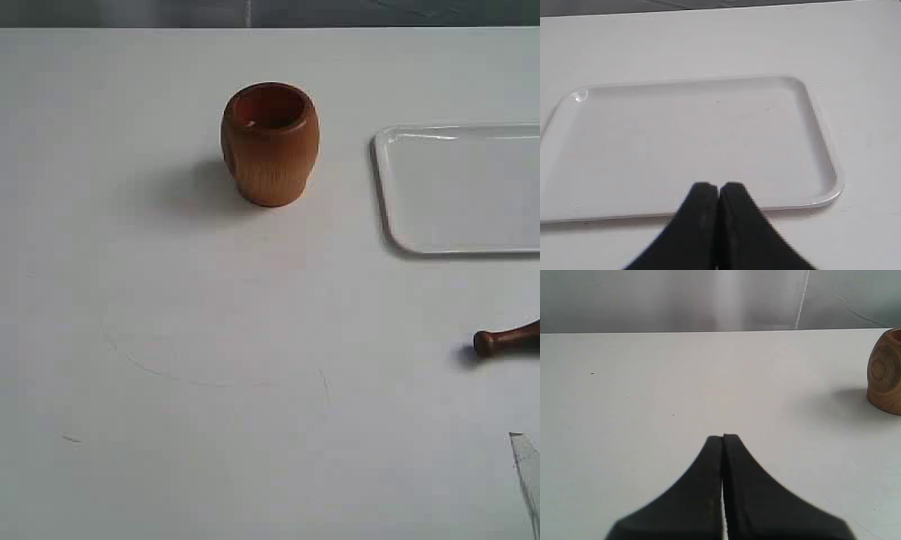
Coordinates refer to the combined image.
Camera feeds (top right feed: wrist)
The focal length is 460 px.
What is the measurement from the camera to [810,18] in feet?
2.147

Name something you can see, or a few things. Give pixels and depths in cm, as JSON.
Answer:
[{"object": "tray", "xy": [686, 140], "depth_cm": 43.5}]

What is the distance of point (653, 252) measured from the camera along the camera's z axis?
0.082 metres

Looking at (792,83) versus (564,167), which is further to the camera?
(792,83)

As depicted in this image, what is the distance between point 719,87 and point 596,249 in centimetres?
23.3

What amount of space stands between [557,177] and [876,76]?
35.3 cm

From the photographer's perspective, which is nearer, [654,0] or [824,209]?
[824,209]

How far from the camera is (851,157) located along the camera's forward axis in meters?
0.407

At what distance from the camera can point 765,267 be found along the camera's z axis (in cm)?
7.7

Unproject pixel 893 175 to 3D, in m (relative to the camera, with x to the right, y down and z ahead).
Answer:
(0.144, 0.033, 0.389)

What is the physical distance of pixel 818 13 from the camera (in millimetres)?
669

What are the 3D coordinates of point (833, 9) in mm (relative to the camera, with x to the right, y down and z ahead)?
(169, -188, 679)

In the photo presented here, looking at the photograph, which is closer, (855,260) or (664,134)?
(855,260)

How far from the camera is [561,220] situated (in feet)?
1.170

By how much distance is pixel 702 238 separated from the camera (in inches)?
3.44

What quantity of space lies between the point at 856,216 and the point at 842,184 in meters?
0.031

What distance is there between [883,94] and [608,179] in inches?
11.63

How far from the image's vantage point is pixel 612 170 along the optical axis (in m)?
0.404
